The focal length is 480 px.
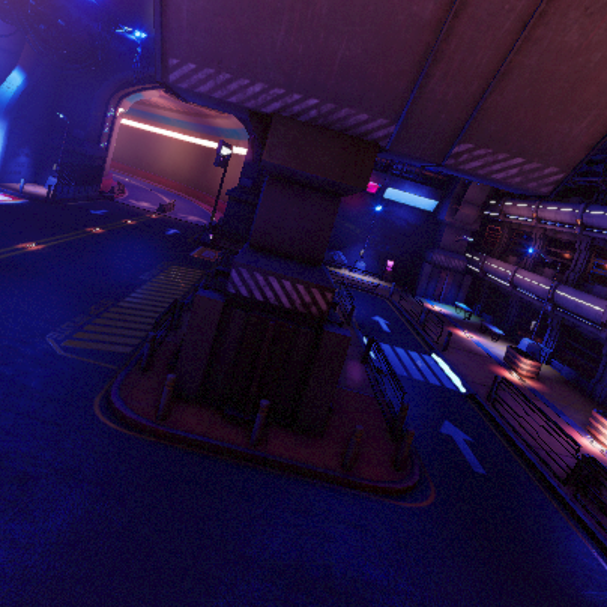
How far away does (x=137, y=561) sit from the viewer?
7.79 m

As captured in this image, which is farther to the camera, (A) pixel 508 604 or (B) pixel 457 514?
(B) pixel 457 514

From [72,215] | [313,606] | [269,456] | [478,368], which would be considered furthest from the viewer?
[72,215]

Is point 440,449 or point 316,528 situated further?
point 440,449

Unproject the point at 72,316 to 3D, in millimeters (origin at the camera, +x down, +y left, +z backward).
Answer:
(343, 7544, -15689)

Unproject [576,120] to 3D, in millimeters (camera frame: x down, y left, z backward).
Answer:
(-3966, -5869, -10084)

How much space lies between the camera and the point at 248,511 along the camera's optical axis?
9595 mm

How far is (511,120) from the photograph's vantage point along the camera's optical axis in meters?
10.3

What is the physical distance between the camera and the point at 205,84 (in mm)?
10857

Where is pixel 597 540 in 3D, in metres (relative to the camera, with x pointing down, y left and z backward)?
(5.46, -6.89, -12.24)

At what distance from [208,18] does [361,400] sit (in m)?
11.6

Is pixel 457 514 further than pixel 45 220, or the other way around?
pixel 45 220

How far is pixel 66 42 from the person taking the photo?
3076 cm

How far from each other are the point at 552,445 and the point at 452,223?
2471 cm

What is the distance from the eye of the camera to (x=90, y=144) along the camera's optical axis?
39.0 m

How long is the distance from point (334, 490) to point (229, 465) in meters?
2.36

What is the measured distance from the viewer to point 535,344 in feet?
93.3

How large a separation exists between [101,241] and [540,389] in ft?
78.2

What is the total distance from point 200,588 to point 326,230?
7996 mm

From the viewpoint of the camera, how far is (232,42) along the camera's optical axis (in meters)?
9.83

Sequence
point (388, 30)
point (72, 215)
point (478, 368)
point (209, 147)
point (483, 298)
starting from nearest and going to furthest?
point (388, 30), point (478, 368), point (72, 215), point (483, 298), point (209, 147)

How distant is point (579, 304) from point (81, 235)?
2719cm

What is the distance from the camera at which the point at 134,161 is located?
7565 centimetres
